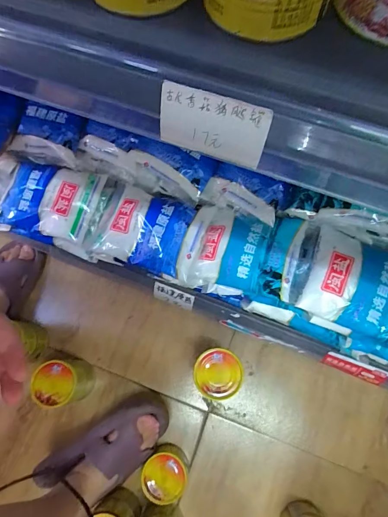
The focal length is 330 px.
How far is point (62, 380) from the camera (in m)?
0.530
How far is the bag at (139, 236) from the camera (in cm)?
47.5
